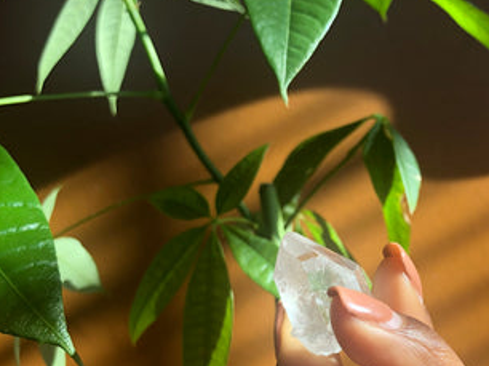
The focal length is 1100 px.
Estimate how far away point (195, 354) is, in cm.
25.3
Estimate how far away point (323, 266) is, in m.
0.21
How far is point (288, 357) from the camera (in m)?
0.21
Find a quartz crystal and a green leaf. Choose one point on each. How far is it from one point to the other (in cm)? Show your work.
Quartz crystal: pixel (312, 288), depth ≈ 21.3 cm
Green leaf: pixel (206, 334), depth ≈ 25.2 cm
Offset in the image plane ≈ 2.8 cm
Depth offset = 25.2 − 21.3 = 3.9 cm
Straight-line distance = √(offset in the image plane² + depth offset²) = √(2.8² + 3.9²) = 4.8 cm
